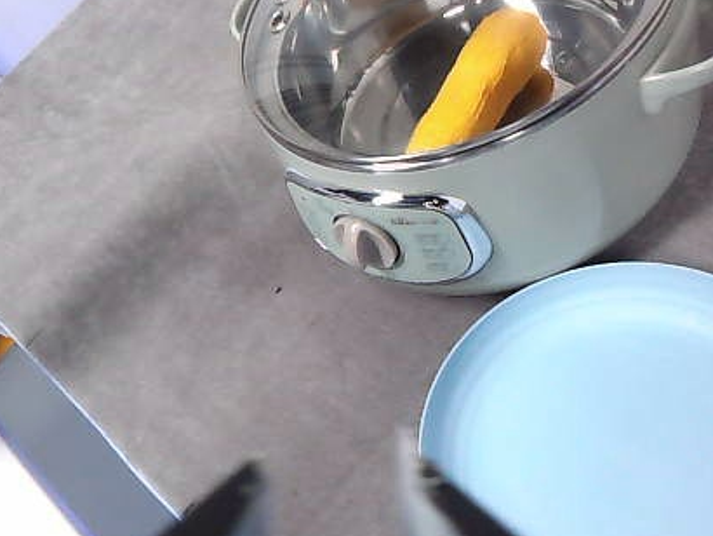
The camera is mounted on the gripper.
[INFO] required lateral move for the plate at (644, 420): Right.
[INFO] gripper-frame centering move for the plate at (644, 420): 15.6 cm right, 11.8 cm down.
